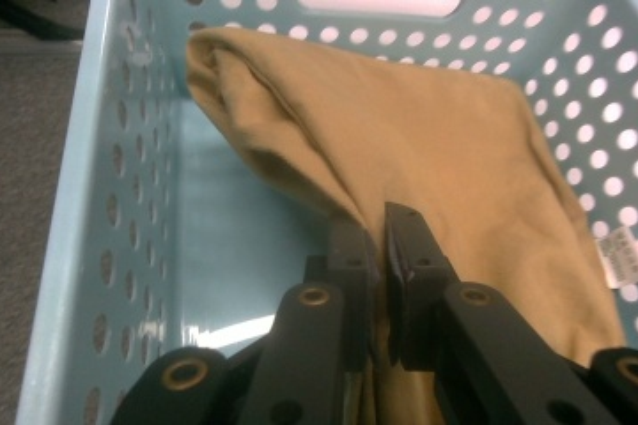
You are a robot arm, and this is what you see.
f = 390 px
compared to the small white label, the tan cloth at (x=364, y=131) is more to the left in this shot.
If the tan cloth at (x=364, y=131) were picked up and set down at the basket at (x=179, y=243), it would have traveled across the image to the left.
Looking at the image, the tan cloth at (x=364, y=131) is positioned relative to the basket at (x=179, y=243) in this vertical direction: up.
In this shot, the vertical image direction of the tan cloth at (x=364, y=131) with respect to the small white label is up.
